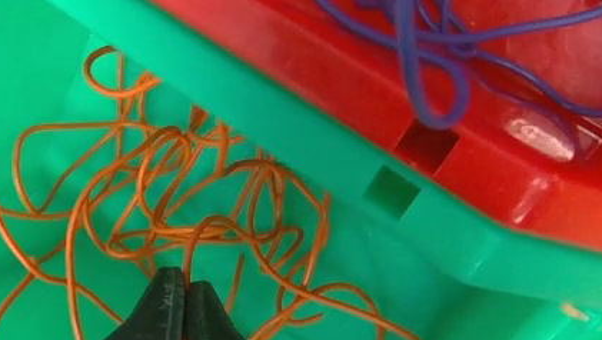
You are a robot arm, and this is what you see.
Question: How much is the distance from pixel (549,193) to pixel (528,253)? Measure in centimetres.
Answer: about 1.2 cm

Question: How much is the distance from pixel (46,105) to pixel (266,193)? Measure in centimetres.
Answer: about 7.5 cm

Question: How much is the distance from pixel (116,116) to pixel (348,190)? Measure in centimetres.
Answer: about 11.7 cm

